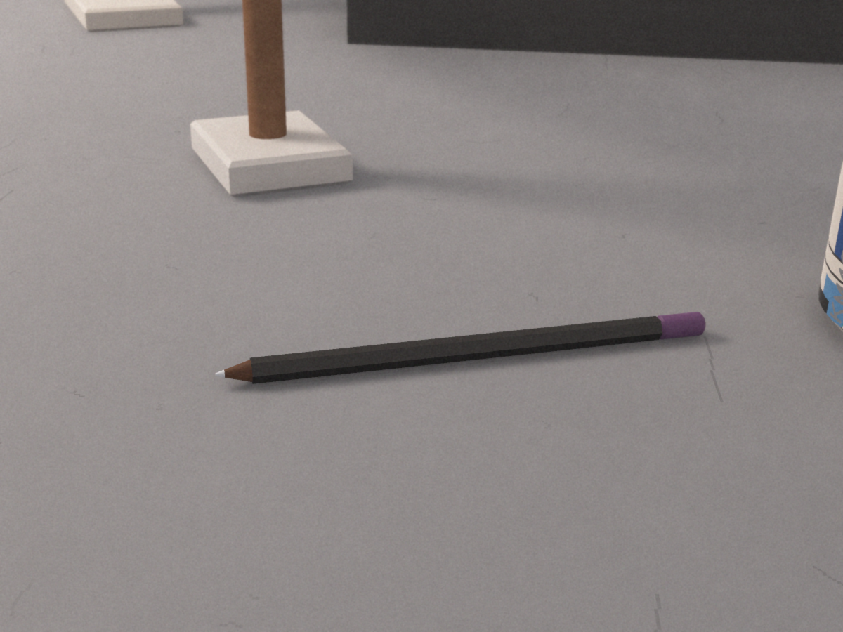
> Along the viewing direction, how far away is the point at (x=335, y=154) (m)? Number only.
0.454
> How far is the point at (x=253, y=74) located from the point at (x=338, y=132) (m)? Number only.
0.082
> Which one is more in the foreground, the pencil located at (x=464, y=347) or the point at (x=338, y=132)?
pencil located at (x=464, y=347)
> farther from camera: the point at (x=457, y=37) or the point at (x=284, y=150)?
point at (x=457, y=37)
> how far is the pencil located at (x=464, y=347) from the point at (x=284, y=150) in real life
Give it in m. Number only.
0.170
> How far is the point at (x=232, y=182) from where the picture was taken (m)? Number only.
0.440
